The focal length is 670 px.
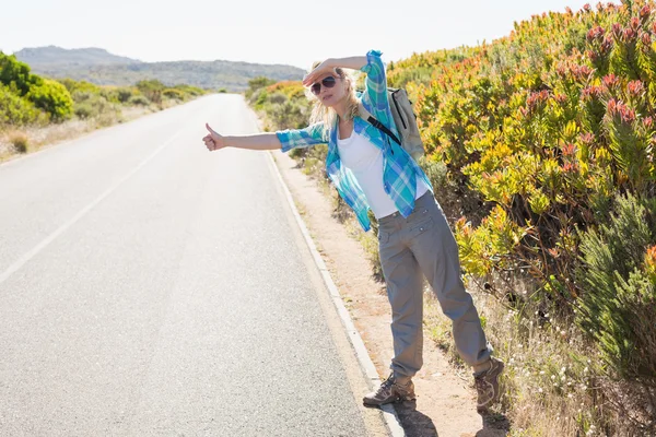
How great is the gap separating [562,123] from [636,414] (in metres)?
2.05

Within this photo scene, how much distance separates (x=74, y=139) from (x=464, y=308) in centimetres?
2732

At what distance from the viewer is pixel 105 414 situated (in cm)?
466

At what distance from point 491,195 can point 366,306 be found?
2.67 m

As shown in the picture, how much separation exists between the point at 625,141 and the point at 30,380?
15.0 ft

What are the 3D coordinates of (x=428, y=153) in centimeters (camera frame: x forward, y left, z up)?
(830, -124, 81)

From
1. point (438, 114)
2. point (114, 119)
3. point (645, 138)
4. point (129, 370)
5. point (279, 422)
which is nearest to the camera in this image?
point (645, 138)

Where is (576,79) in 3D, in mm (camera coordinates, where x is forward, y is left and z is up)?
(5211, -1932, 1083)

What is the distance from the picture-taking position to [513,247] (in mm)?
4617

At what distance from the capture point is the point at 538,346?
4867 millimetres

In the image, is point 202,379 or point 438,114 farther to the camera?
point 438,114

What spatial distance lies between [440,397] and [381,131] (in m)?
2.05

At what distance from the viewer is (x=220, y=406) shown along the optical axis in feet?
15.6

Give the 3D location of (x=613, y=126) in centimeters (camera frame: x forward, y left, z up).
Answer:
(374, -159, 52)

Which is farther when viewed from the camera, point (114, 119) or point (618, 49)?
point (114, 119)

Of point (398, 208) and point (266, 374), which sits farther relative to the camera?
point (266, 374)

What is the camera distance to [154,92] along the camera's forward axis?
78.0m

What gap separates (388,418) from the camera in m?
4.53

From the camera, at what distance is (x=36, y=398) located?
16.2 ft

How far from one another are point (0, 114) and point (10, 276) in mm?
21754

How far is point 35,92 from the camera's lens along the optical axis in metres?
33.2

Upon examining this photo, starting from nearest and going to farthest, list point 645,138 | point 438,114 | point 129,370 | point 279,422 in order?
point 645,138 → point 279,422 → point 129,370 → point 438,114

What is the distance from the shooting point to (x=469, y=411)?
4637 millimetres
